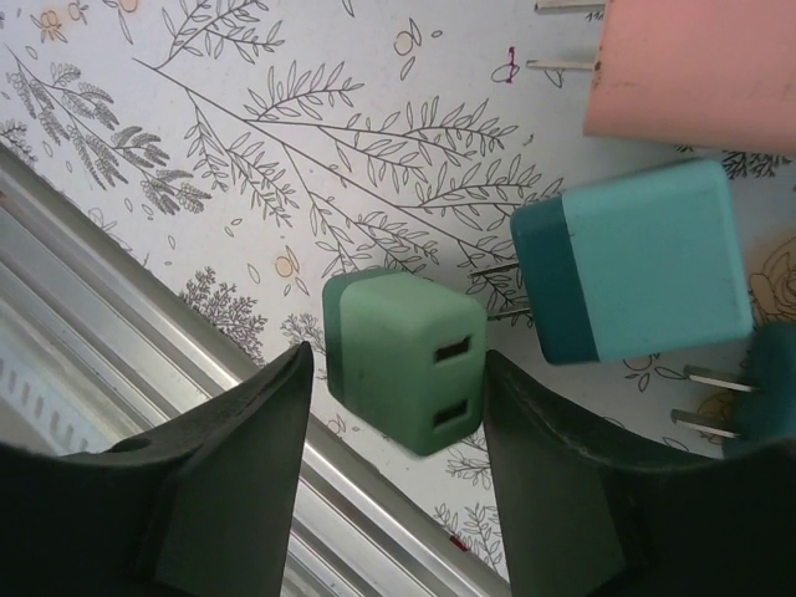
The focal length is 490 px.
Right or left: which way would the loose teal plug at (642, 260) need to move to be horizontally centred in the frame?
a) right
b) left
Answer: b
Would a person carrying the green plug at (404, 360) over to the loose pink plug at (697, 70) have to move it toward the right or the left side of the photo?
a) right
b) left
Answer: a
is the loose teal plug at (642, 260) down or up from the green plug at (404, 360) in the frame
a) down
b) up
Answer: b
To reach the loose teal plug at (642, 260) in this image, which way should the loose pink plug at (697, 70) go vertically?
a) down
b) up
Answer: a
